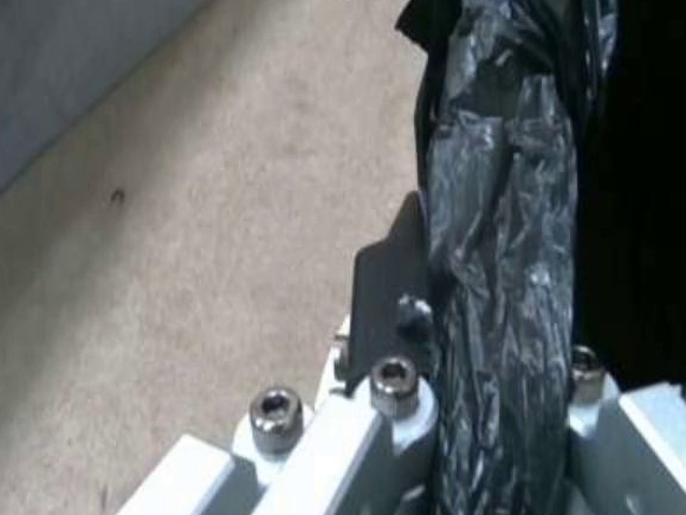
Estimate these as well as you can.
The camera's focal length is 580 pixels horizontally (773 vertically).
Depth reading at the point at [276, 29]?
around 68.9 cm
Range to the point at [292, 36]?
around 67.4 cm
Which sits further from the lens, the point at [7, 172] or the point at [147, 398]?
the point at [7, 172]
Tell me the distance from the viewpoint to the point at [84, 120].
around 69.7 cm
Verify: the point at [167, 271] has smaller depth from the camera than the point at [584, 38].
no
